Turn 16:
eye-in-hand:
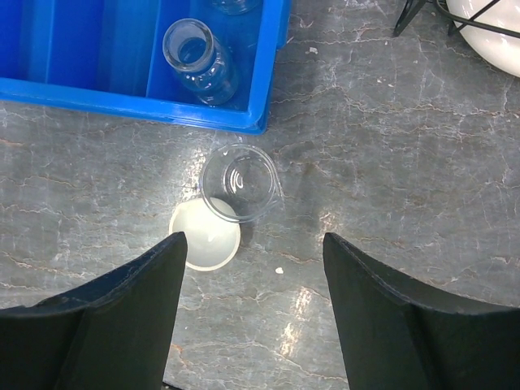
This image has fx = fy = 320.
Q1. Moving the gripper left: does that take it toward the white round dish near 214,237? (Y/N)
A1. Y

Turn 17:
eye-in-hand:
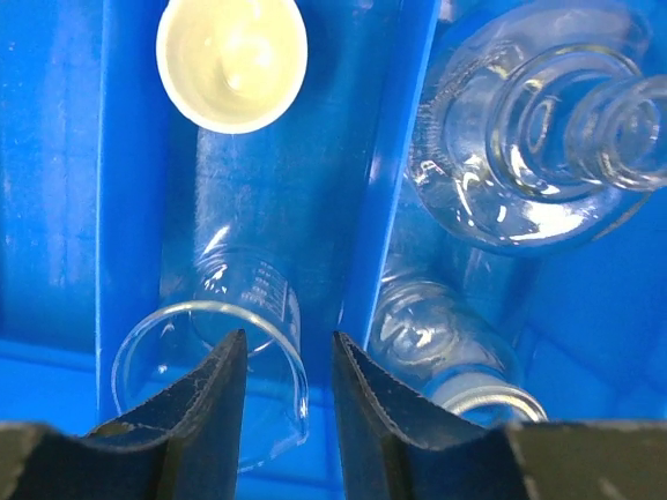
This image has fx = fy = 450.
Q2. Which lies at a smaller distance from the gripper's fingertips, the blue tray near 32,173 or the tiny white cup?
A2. the tiny white cup

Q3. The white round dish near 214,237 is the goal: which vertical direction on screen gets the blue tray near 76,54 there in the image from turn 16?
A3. down

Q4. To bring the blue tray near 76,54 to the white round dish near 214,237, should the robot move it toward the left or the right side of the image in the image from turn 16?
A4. right

